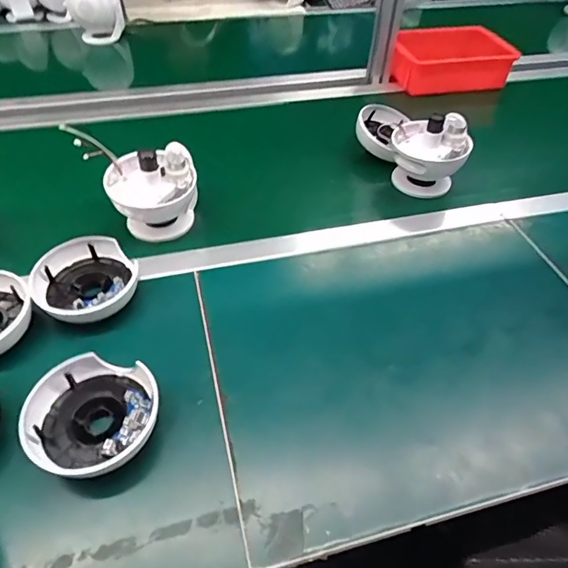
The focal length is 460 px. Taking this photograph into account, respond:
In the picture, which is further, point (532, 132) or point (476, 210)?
point (532, 132)

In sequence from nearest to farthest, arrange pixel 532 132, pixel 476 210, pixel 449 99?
pixel 476 210
pixel 449 99
pixel 532 132

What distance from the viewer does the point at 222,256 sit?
2.002 feet

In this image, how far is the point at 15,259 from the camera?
65.1 cm

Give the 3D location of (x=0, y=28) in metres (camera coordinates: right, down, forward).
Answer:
(-0.686, -0.617, 1.111)

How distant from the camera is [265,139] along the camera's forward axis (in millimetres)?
1013

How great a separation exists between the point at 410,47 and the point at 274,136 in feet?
1.06

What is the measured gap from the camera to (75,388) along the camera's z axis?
45.8 cm

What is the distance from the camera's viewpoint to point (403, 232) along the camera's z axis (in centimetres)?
66.1

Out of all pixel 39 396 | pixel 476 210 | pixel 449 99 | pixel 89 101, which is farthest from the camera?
pixel 449 99

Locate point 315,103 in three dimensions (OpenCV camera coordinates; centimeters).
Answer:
(6.5, -37.3, 95.1)

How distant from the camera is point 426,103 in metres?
1.00

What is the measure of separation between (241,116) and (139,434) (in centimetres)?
71.7

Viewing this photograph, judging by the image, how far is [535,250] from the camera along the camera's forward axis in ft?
2.08

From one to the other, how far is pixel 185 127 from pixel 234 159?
0.13 meters

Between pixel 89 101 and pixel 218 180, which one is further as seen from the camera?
pixel 218 180

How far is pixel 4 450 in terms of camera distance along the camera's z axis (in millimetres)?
430

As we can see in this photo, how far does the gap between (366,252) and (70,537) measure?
1.523 ft

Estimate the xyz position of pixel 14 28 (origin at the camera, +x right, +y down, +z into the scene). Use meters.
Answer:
(-0.663, -0.627, 1.127)

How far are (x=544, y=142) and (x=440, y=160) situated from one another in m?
0.63

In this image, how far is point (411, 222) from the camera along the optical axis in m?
0.68

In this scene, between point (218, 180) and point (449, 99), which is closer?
point (449, 99)

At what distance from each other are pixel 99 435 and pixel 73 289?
0.628 feet
